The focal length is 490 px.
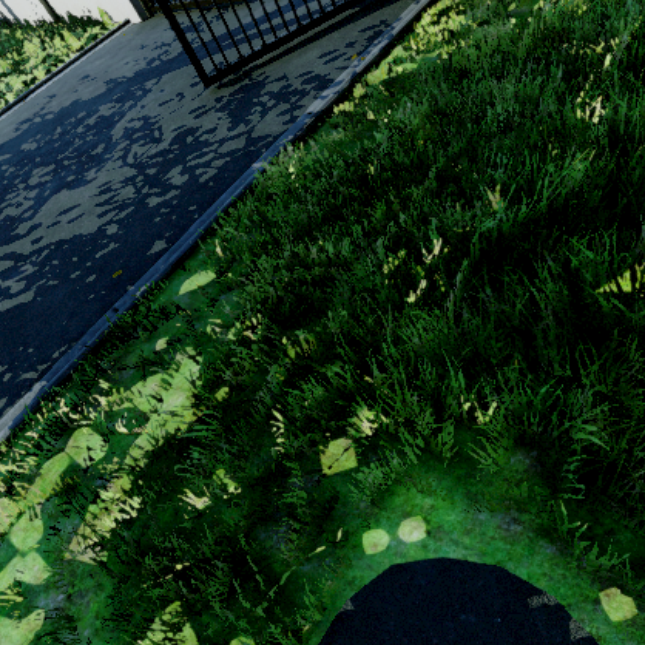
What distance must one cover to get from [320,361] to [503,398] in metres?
1.19

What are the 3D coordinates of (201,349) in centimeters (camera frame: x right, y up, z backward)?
(-82, -20, -352)

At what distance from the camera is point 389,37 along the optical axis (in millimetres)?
5595

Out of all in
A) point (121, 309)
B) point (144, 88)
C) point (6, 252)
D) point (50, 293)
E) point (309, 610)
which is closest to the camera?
point (309, 610)

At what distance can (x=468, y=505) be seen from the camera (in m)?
2.12

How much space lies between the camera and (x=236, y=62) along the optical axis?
6.39 metres

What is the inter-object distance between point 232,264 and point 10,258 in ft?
9.65

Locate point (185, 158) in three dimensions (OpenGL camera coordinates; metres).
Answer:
(-1.43, 1.75, -5.58)

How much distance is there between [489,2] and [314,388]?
15.9 ft

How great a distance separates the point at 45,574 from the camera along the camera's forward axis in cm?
279

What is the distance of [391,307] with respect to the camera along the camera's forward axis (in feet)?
9.97

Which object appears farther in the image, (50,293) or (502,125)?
(50,293)

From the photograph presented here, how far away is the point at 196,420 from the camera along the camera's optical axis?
122 inches

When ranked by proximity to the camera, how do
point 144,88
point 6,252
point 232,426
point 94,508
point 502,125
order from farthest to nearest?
point 144,88, point 6,252, point 502,125, point 94,508, point 232,426

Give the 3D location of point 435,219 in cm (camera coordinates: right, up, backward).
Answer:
(74, 65, -313)

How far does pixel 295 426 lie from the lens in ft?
9.09

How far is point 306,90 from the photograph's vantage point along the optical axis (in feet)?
18.4

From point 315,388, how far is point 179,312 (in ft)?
4.75

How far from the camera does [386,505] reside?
2266 mm

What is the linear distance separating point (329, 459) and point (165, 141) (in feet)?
15.9

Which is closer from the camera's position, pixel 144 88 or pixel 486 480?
pixel 486 480

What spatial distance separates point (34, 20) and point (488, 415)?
49.1 feet

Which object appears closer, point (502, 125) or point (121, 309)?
point (502, 125)
